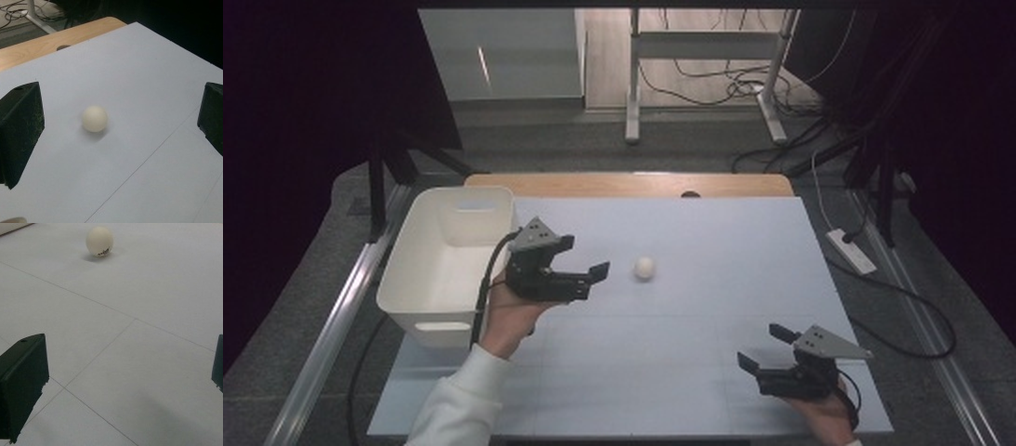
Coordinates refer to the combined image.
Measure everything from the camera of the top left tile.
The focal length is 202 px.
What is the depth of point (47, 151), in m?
0.28
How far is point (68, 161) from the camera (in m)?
0.28
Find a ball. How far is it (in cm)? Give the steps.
Pixel: (95, 117)
Edges: (95, 105), (95, 133)
Size in pixels = 133 − 105 = 28 px
Real size ≈ 4.2 cm
Depth = focal length × real size ÷ size in pixels = 202 × 4.2 ÷ 28 = 30.3 cm
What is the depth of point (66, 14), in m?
2.03
